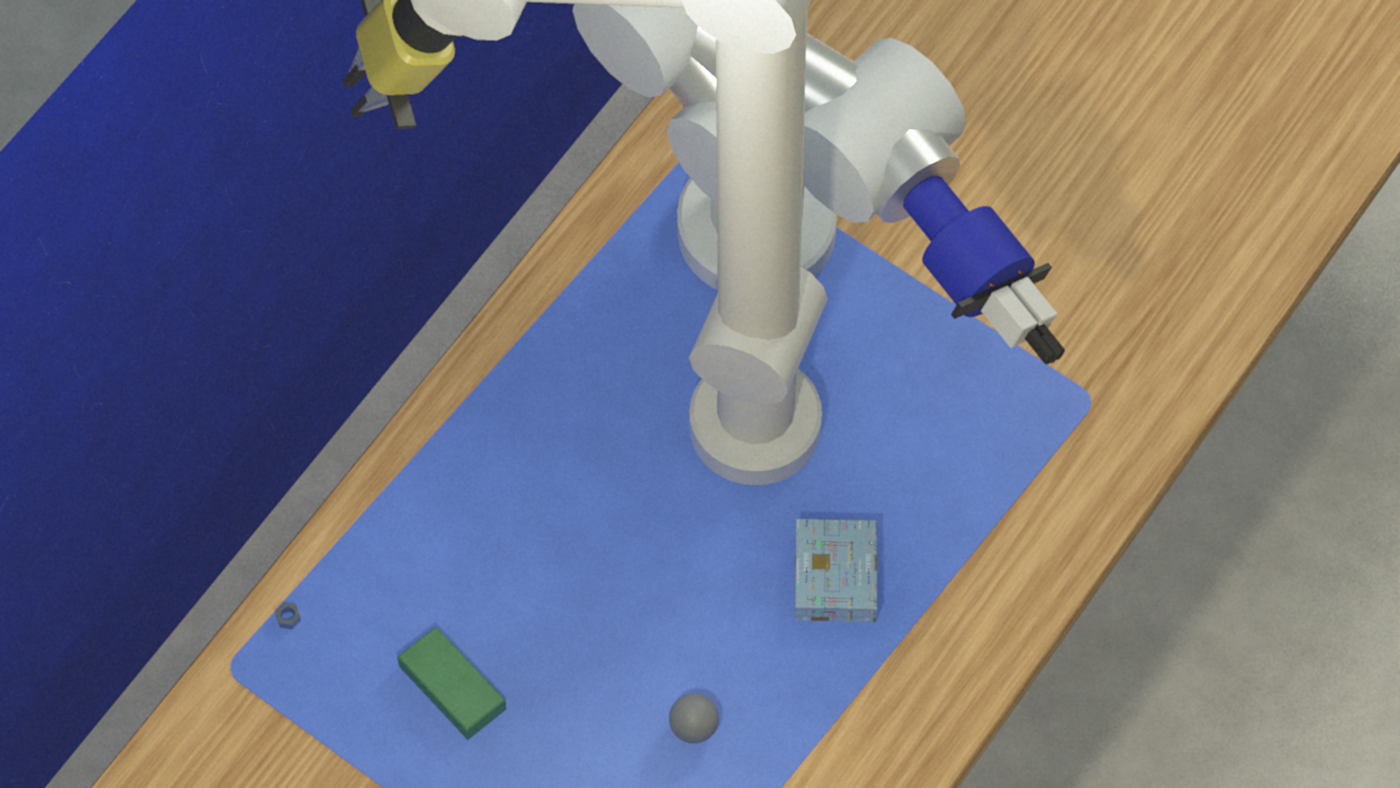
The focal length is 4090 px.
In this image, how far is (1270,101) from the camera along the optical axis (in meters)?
3.792

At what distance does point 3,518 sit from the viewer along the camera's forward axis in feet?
12.246

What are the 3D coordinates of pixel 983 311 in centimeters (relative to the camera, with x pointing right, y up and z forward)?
(24.0, 7.0, 346.1)

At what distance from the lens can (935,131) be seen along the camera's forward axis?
3.498 m

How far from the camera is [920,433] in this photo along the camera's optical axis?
11.890 ft

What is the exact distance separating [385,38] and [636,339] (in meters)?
0.495

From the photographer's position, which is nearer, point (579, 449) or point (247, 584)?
point (579, 449)

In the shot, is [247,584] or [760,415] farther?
[247,584]

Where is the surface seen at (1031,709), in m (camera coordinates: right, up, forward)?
(0.342, -0.325, 4.218)

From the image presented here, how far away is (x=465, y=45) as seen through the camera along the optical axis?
410.8cm

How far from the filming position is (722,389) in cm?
347.8

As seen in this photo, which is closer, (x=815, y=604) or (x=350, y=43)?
(x=815, y=604)

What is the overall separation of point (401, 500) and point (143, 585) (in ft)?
2.010

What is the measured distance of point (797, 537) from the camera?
354.4cm

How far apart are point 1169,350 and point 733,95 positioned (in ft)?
2.359

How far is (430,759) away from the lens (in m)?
3.474

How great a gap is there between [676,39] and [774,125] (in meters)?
0.378
